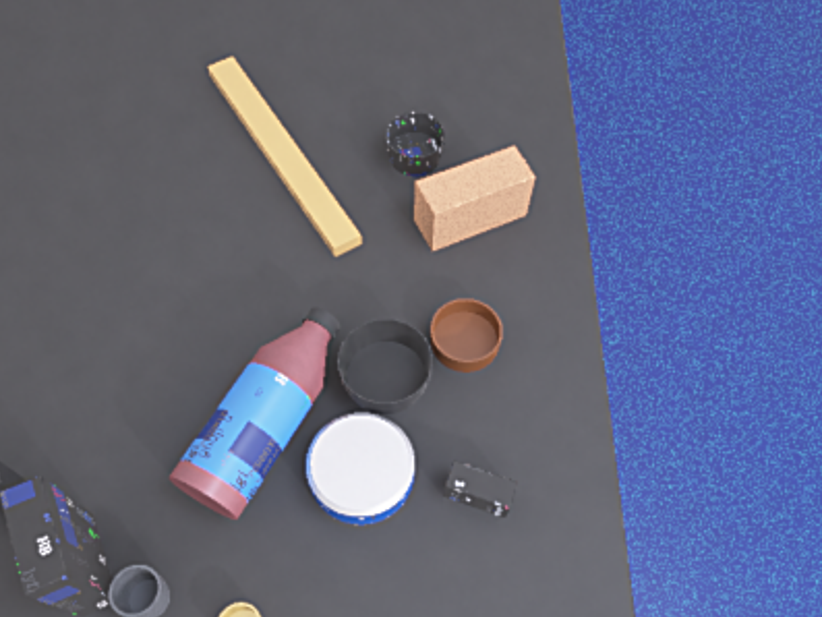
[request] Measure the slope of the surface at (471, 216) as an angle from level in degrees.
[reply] 90
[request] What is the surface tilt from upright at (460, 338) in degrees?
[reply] 90
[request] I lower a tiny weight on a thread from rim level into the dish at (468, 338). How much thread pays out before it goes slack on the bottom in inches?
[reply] 0.8
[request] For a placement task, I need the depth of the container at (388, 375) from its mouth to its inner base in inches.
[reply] 1.3
